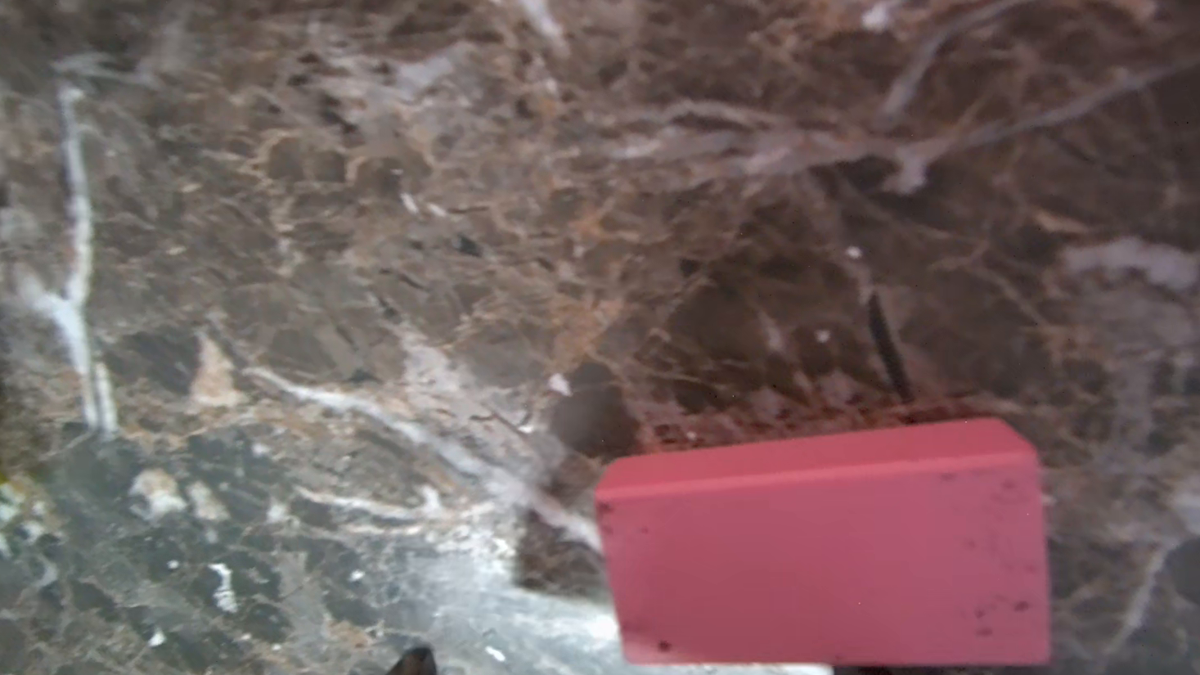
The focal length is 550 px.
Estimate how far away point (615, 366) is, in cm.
9.4
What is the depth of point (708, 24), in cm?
7.9
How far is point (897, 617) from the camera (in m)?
0.08
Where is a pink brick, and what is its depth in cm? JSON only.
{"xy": [832, 542], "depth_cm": 7.6}
